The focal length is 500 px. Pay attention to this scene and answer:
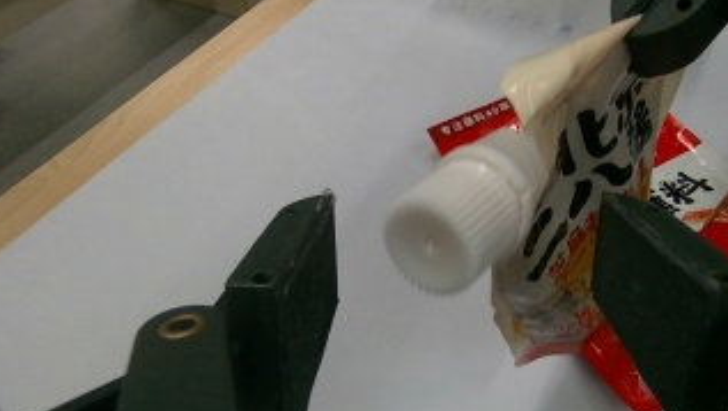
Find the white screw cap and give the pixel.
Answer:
[460,228]

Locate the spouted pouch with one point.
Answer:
[582,203]

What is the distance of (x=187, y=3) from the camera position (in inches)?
73.32

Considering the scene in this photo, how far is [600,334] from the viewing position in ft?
0.804

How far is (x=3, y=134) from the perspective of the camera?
155.3cm

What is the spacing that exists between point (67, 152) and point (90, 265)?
0.166m

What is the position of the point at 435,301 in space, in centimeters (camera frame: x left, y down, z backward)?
(-4.2, 5.6, -29.0)

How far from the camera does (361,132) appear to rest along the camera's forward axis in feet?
1.282

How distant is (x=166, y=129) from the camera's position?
43.7cm

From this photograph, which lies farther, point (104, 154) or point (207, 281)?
point (104, 154)

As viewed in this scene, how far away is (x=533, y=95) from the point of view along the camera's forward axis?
92 millimetres

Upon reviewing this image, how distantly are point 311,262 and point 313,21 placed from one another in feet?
1.512

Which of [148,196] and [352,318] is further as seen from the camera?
[148,196]

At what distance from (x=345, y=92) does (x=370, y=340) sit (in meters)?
0.223

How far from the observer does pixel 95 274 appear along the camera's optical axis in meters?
0.354

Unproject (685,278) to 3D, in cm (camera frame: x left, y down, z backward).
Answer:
(-4.6, 1.1, -6.7)

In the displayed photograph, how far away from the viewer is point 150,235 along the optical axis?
36.6 cm

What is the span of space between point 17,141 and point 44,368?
147.2cm

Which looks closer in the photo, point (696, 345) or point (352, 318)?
point (696, 345)
